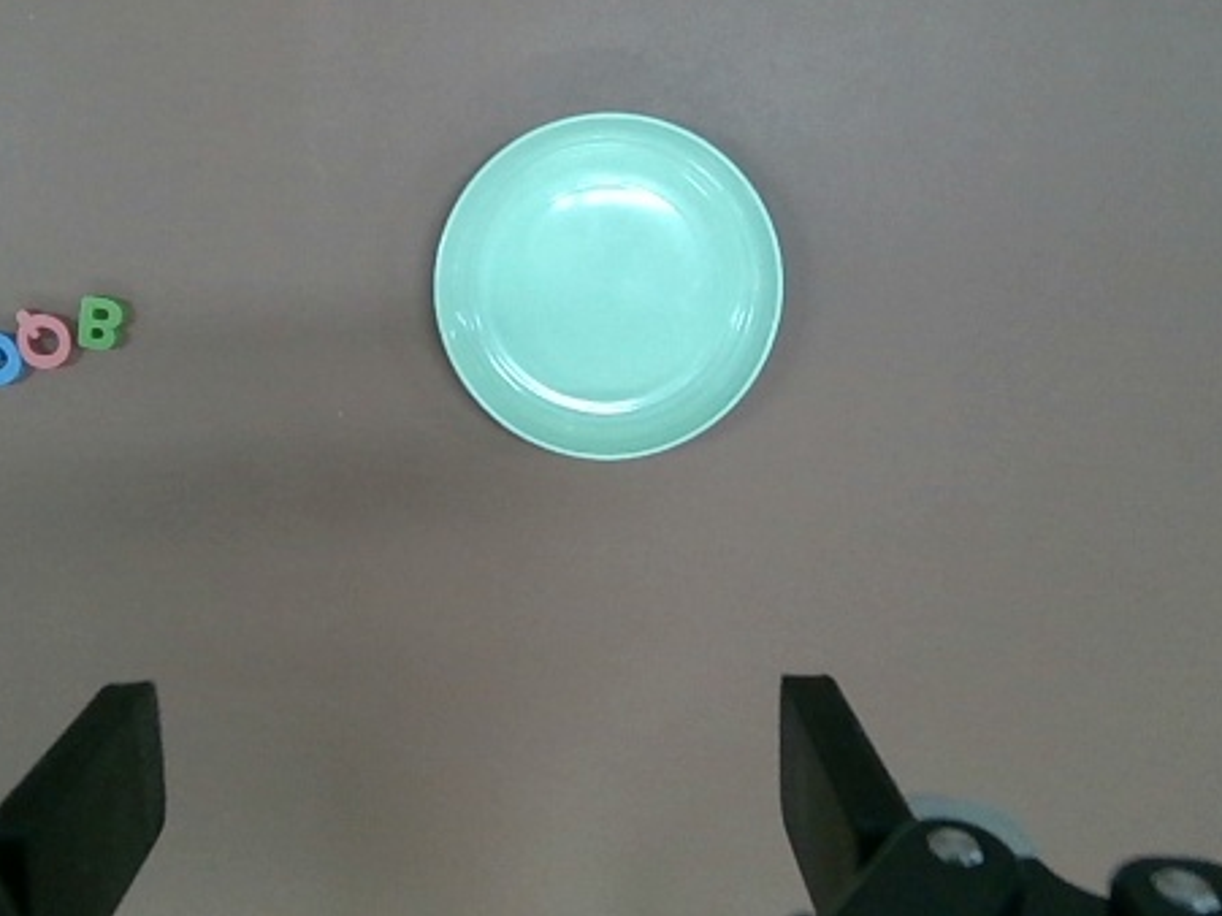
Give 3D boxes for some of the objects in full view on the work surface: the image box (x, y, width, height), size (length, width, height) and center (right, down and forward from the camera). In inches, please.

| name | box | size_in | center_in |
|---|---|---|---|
| mint green plate | [434, 114, 349, 347] | [7.6, 7.6, 0.7] | [-0.1, -3.9, 23.8] |

